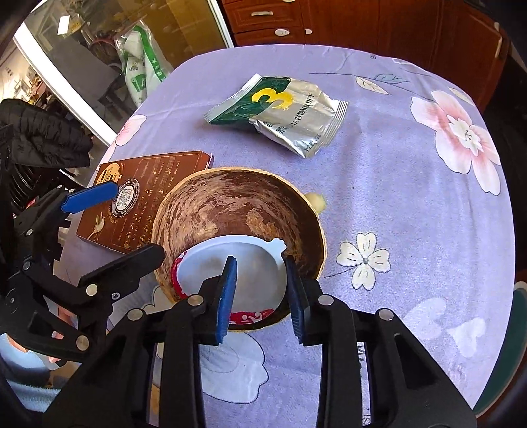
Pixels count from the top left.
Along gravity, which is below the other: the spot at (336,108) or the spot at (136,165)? the spot at (336,108)
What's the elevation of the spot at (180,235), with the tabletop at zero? 3.2 cm
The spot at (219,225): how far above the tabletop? 1.8 cm
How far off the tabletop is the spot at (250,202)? 2.3 cm
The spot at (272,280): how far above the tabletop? 1.9 cm
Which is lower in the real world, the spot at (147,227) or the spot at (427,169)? the spot at (427,169)
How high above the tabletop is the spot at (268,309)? 1.8 cm
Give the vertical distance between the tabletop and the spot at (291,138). 1.5 cm
